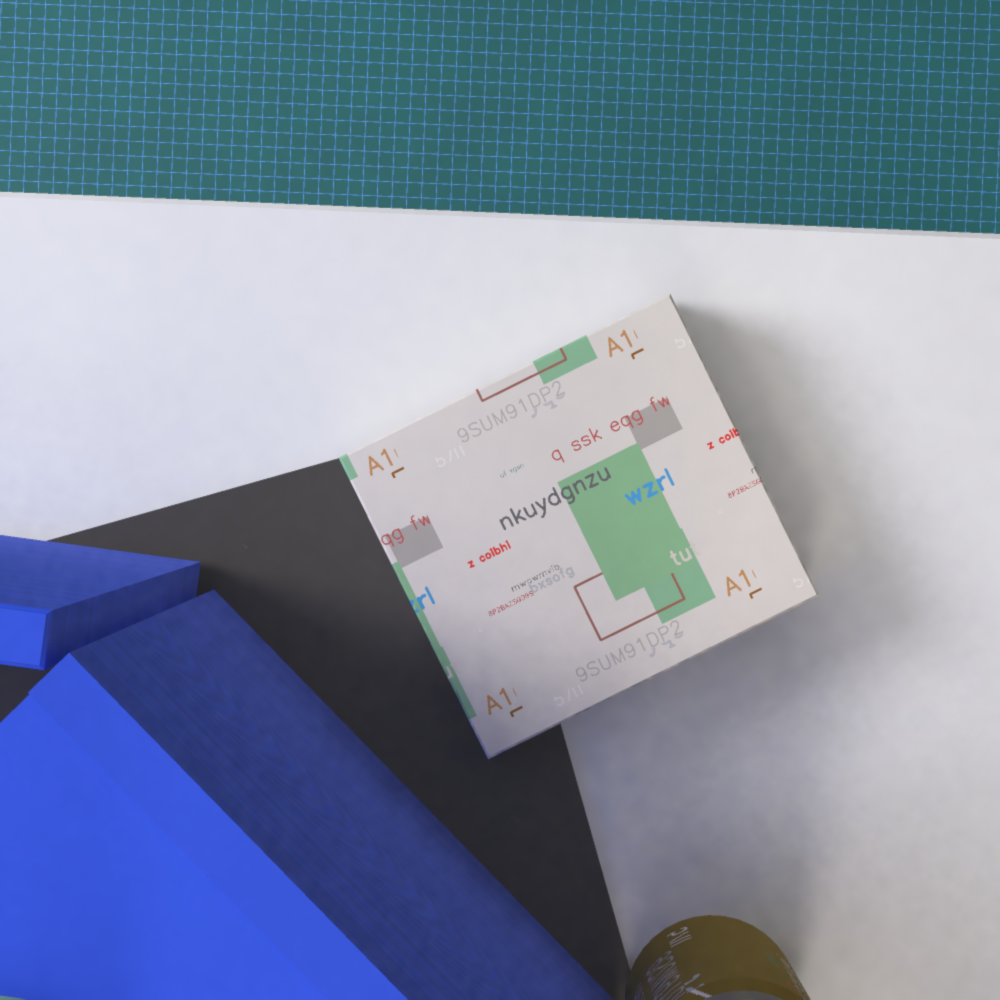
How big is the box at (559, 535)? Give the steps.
True size ≈ 12.4 cm
Edges: (414, 608), (744, 444)
Size in the image = √((744 − 414)² + (608 − 444)²) = 369 px
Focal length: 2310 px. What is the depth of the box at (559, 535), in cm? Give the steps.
Depth = focal length × true size ÷ size in the image = 2310 × 12.4 ÷ 369 = 77.6 cm
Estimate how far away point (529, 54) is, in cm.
164.8
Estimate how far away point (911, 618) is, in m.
0.811
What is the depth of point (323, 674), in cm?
80.9
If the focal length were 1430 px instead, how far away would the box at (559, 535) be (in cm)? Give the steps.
Depth = focal length × true size ÷ size in the image = 1430 × 12.4 ÷ 369 = 48.1 cm
